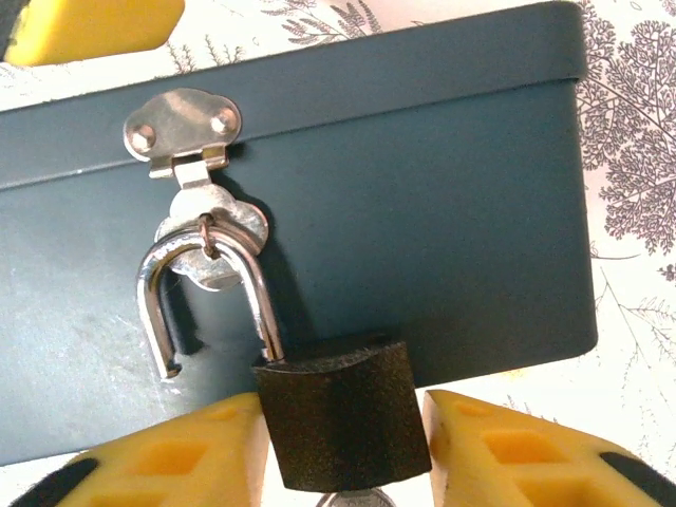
The arm brings its fingertips to the dark blue box located at (423, 190) by translating the gripper 2 cm right, 5 cm up and 1 cm forward.
The distance between the lens and the padlock located at (333, 416) is 8 cm.
